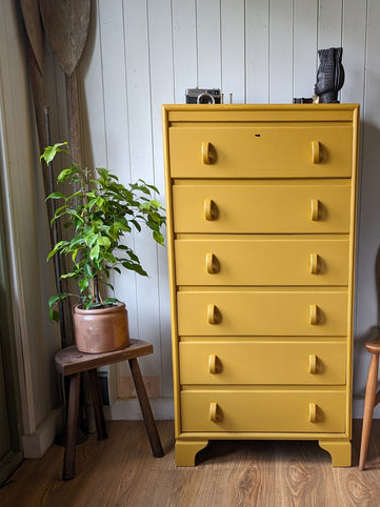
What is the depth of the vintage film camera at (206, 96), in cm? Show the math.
Opposite edges: (185, 95), (222, 96)
Real span: about 14.5 cm
Span in the image = sqrt((222 - 185)^2 + (96 - 95)^2) = 37 px
Focal length: about 530 px
Distance from the camera = focal length * real span / span in the image = 530 * 14.5 / 37 = 207.7 cm
